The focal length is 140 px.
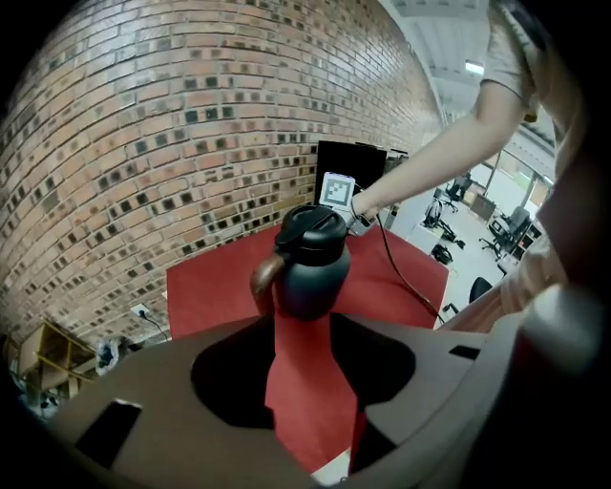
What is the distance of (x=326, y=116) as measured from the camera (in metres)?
0.675

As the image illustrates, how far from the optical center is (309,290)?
7.81 inches

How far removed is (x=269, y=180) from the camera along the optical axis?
699mm

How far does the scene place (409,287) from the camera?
0.341 m

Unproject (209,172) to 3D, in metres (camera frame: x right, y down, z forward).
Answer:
(-0.374, -0.274, 0.500)

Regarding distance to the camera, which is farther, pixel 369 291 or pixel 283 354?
pixel 369 291

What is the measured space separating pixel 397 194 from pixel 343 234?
0.192 metres

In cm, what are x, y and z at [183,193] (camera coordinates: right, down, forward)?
(-47.3, -18.5, 47.2)

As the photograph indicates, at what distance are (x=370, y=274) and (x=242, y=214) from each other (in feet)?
2.093

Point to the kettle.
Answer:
[311,264]

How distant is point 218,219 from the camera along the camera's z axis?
2.071 feet

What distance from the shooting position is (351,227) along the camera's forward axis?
32.9cm

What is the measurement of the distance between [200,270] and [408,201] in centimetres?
181.6

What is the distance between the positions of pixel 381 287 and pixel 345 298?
0.377ft

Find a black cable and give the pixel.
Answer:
[398,272]

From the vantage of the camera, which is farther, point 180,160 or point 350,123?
point 350,123

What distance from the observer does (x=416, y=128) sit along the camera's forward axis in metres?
1.547

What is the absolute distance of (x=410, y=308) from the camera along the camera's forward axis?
0.299 metres

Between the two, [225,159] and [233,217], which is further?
[233,217]
